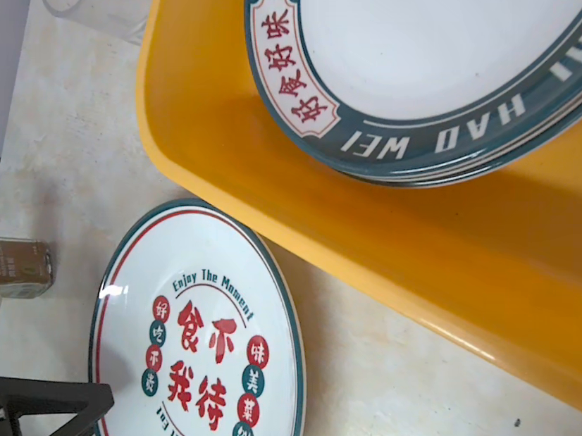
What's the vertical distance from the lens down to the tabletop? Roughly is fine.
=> 0.21m
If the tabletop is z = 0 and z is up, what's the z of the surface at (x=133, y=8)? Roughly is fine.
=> 0.06m
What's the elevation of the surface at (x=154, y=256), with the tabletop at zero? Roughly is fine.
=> 0.02m
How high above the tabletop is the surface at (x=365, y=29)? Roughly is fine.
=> 0.03m
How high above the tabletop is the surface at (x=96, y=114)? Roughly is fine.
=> 0.00m
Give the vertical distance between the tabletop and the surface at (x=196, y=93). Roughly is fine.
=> 0.04m
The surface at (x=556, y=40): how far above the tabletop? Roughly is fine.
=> 0.03m
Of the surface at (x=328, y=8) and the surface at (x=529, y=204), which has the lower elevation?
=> The surface at (x=529, y=204)
